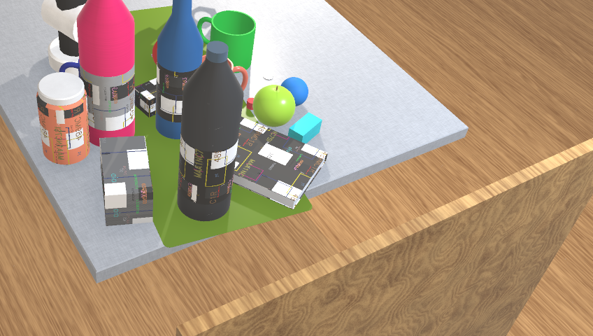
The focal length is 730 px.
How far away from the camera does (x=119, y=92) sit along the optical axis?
120.7 centimetres

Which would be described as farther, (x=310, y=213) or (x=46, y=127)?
(x=310, y=213)

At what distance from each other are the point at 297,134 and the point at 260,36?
354mm

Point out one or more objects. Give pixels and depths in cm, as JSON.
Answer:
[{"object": "jar", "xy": [63, 117], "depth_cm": 116.1}, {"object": "box", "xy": [126, 180], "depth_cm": 113.5}, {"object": "book", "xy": [275, 164], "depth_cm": 128.3}, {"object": "ball", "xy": [296, 89], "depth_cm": 140.1}]

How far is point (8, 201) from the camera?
82.15 inches

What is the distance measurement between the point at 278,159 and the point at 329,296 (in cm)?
40.7

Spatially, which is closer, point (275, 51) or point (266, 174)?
point (266, 174)

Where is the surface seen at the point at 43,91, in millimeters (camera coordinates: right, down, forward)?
(-394, -119, 1146)

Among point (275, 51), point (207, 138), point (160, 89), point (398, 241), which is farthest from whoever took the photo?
point (275, 51)

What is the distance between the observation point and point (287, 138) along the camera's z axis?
4.388 ft

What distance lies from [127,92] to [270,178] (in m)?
0.279

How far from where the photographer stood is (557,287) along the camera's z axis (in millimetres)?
2161

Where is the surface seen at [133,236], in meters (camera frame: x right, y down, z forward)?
(-0.256, 0.107, 1.150)

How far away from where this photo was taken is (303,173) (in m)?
1.277

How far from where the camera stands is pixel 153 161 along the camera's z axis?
1275 mm

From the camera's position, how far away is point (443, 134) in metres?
1.449

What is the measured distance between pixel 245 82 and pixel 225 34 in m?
0.113

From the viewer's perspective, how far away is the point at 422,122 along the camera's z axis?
1467 mm
